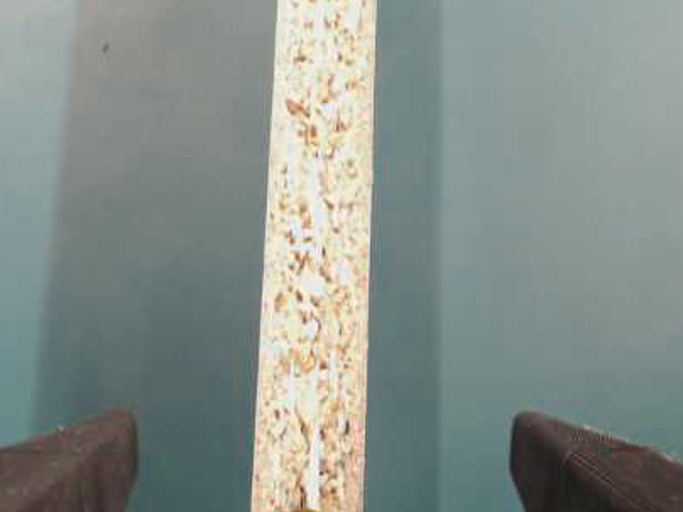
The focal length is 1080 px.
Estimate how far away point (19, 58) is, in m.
0.207
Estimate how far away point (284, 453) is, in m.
0.138
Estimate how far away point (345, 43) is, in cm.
15.4
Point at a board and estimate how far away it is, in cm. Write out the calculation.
Position in the image: (315, 249)
Opposite edges: (257, 373), (367, 376)
Span in pixels = √((367 − 257)² + (376 − 373)²) = 110 px
Physical span ≈ 1.4 cm
Distance = focal length × physical span ÷ span in pixels = 1080 × 1.4 ÷ 110 = 13.7 cm
